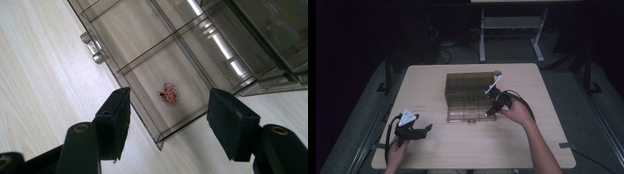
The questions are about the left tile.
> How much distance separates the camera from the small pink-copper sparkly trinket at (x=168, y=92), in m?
Roughly 0.157 metres.
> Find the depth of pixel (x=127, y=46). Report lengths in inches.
Roughly 6.6 inches.
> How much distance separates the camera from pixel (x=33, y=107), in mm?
Roughly 173 millimetres.
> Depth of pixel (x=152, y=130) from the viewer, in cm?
Roughly 15.9 centimetres.
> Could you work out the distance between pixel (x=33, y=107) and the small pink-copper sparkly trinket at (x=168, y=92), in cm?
Roughly 15.0 centimetres.
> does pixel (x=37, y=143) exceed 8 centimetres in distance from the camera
Yes.
